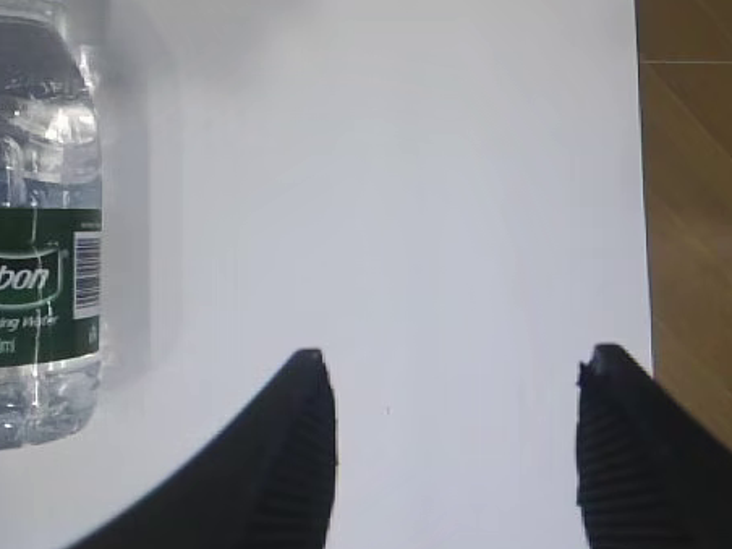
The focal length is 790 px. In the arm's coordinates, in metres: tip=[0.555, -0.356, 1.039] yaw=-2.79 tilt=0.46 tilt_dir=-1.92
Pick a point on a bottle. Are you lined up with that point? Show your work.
Bottle: at (21, 156)
Spot straight below the gripper: (273, 218)
Offset right in the image ~ -0.089 m
Offset up in the image ~ 0.030 m
Image right, in the arm's axes = (cos(yaw), sin(yaw)) = (cos(-2.79), sin(-2.79)) = (-0.939, -0.344)
Image up, in the arm's axes = (-sin(yaw), cos(yaw)) = (0.344, -0.939)
Move = offset right * image right + offset up * image up = -0.089 * (-0.939, -0.344) + 0.030 * (0.344, -0.939) = (0.094, 0.002) m
Goal = tip + move = (0.555, -0.356) + (0.094, 0.002) = (0.649, -0.354) m
Distance to move = sqrt(0.094**2 + 0.002**2) = 0.094 m
Lined up (within 0.02 m)? 0.094 >= 0.02, so no
